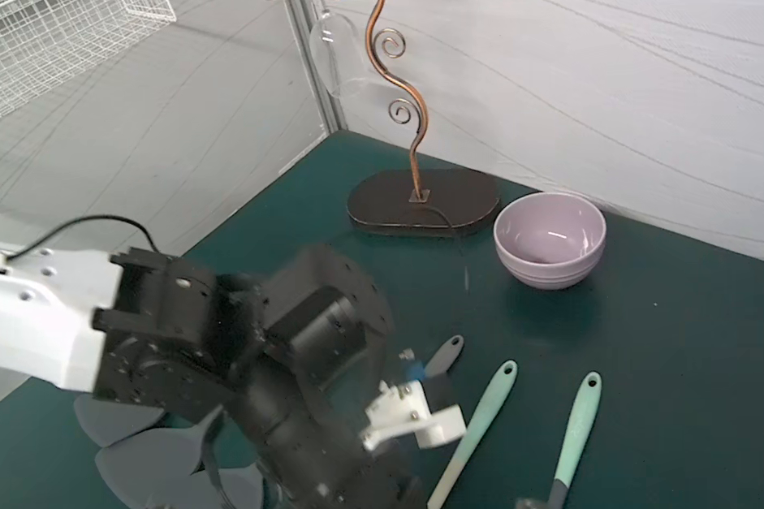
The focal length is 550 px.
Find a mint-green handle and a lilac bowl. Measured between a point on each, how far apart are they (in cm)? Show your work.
Mint-green handle: pixel (584, 411), depth ~ 50.3 cm
Lilac bowl: pixel (551, 228), depth ~ 63.7 cm
Gap in the image plane ~ 15.7 cm
Depth gap = 63.7 - 50.3 = 13.4 cm
Straight-line distance = sqrt(gap in the image plane**2 + depth gap**2) = sqrt(15.7**2 + 13.4**2) = 20.6 cm
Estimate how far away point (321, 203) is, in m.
0.863
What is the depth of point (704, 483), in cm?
44.4
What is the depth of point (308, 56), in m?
0.920
